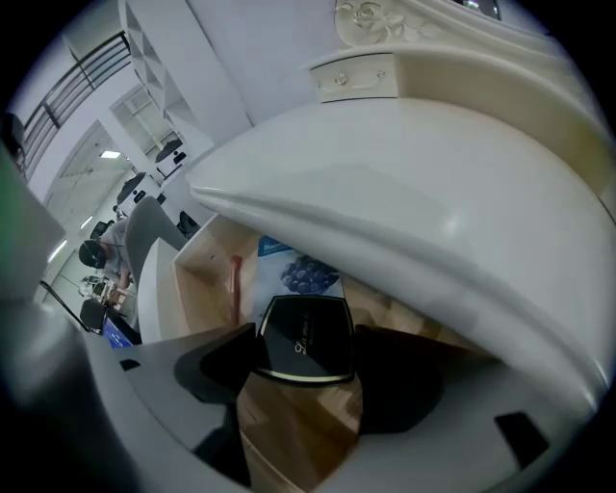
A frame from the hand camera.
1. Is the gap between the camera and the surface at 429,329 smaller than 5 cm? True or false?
false
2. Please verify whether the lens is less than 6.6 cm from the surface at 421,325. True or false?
false
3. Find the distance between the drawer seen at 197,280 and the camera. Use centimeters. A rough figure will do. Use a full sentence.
The drawer seen at 197,280 sits 20 cm from the camera.
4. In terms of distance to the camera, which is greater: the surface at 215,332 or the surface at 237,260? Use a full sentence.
Depth comparison of the surface at 215,332 and the surface at 237,260: the farther is the surface at 237,260.
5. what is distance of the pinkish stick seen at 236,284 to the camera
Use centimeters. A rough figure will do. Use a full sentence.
The estimated depth of the pinkish stick seen at 236,284 from the camera is 21 cm.
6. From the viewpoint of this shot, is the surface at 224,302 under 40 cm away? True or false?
true
